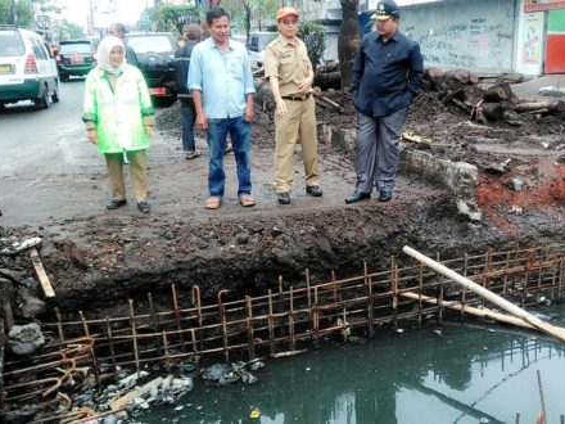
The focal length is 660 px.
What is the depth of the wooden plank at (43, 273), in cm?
474.0
